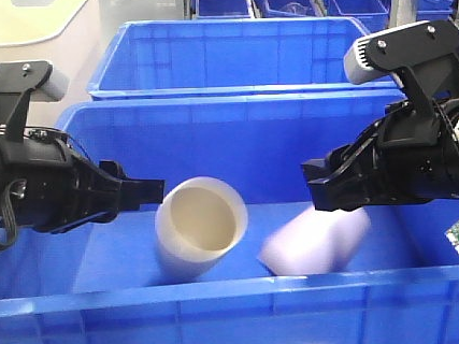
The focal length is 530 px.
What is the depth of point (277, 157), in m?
0.687
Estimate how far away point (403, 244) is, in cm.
65.0
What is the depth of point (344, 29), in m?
0.980
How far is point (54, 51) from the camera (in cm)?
67.7
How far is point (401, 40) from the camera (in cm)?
33.8
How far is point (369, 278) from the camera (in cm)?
37.9
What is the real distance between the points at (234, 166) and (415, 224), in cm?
23.7
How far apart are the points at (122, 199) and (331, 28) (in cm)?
70.0
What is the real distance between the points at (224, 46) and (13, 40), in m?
0.398
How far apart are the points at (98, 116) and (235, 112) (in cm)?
16.5
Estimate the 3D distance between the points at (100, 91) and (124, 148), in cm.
8.2
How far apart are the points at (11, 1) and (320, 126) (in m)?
0.649
